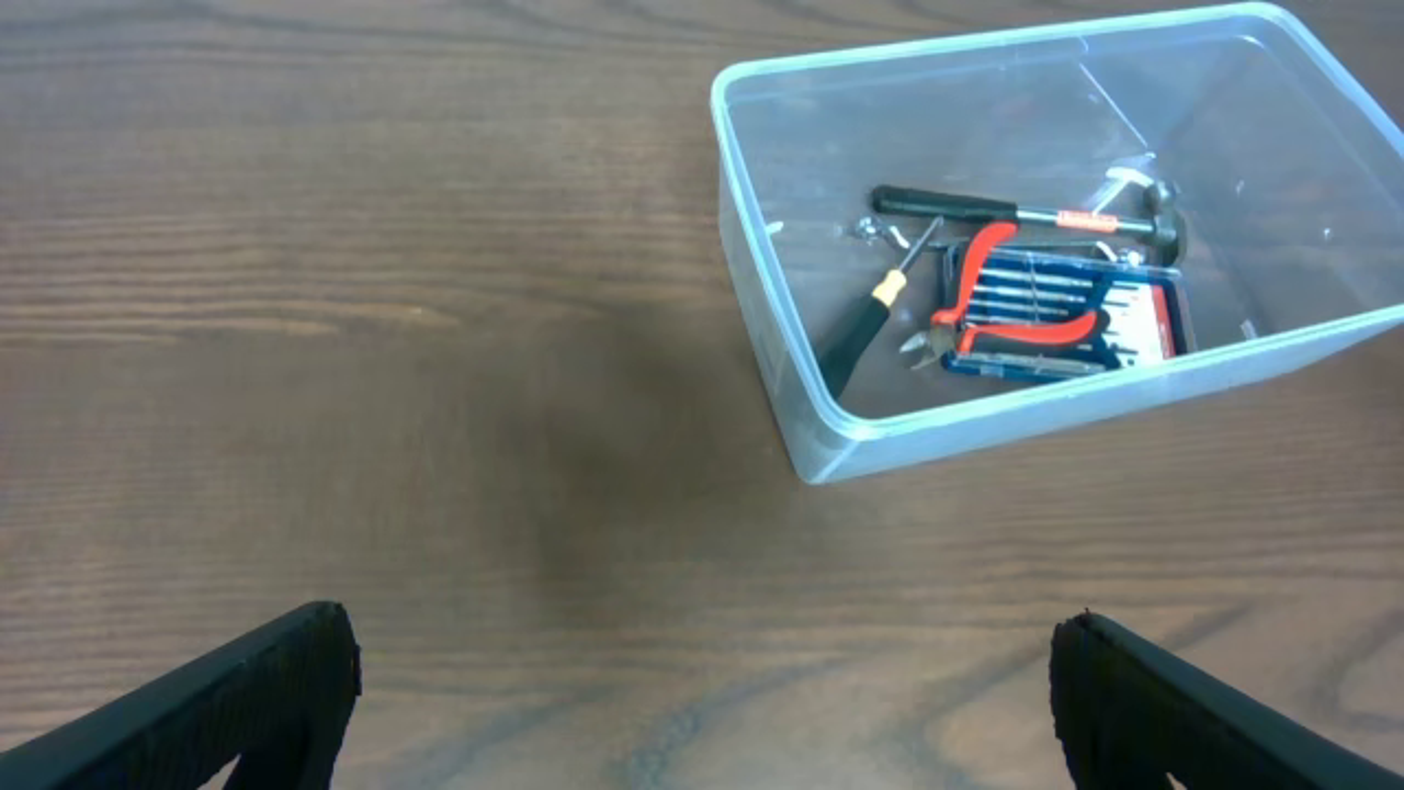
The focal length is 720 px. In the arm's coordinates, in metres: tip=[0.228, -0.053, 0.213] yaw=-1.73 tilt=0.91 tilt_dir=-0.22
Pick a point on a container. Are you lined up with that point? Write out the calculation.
Container: at (992, 113)
Where the gripper would land if lowered vertically: (660, 712)
Error right in the picture ≈ 0.166 m
Error up in the picture ≈ 0.292 m
Picture right, in the arm's axes = (cos(yaw), sin(yaw)) = (cos(-1.73), sin(-1.73)) = (-0.159, -0.987)
Picture up, in the arm's axes = (-sin(yaw), cos(yaw)) = (0.987, -0.159)
Move = error right * picture right + error up * picture up = 0.166 * (-0.159, -0.987) + 0.292 * (0.987, -0.159) = (0.262, -0.210) m
Goal = tip + move = (0.228, -0.053) + (0.262, -0.210) = (0.490, -0.263) m
Distance to move = sqrt(0.262^2 + (-0.210)^2) = 0.336 m
Lined up (within 0.02 m)? 0.336 >= 0.02, so no
